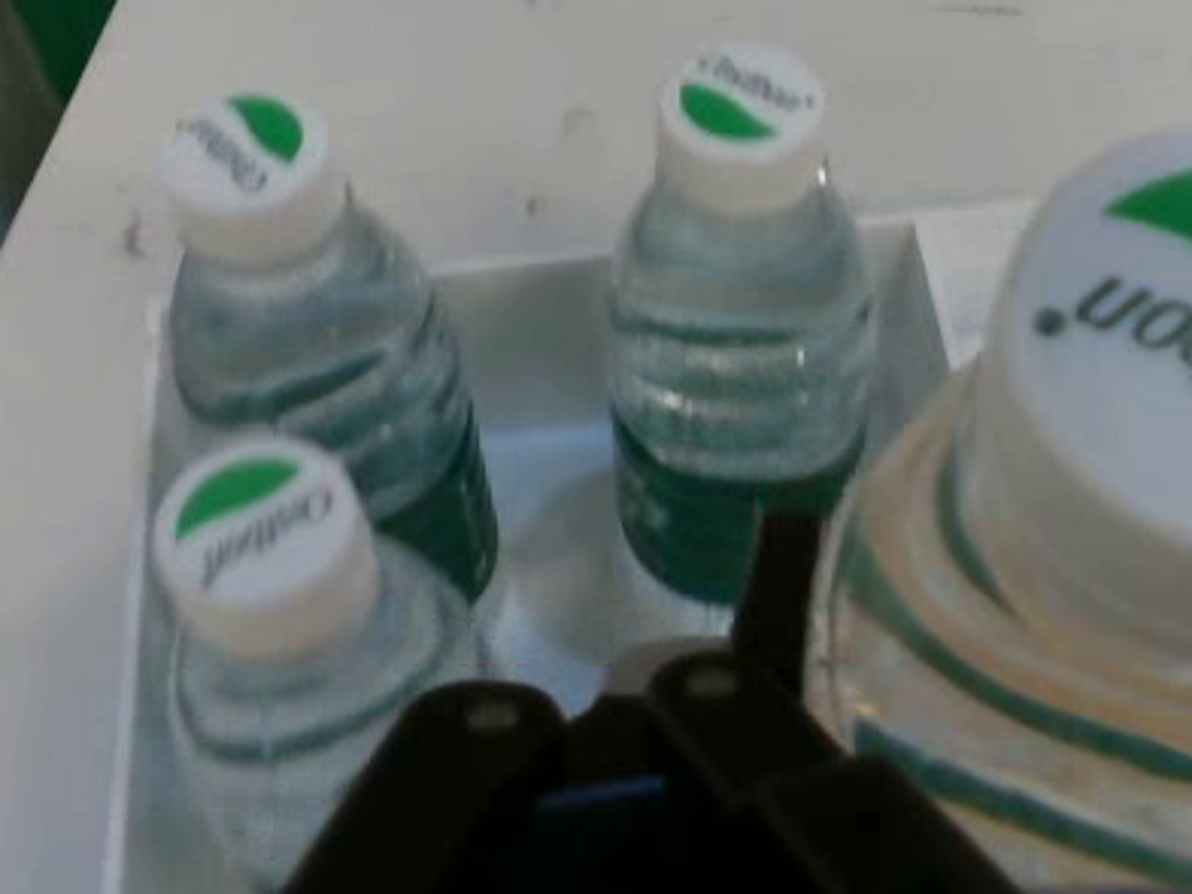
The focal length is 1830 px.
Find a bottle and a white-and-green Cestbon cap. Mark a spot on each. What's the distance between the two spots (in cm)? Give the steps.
Bottle: pixel (316, 625), depth ≈ 29.1 cm
White-and-green Cestbon cap: pixel (262, 543), depth ≈ 28.6 cm
Gap in the image plane ≈ 1.6 cm
Depth gap = 29.1 - 28.6 = 0.5 cm
Straight-line distance = √(gap in the image plane² + depth gap²) = √(1.6² + 0.5²) = 1.7 cm
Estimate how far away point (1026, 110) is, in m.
0.60
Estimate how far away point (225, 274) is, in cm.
34.9
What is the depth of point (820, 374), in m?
0.38
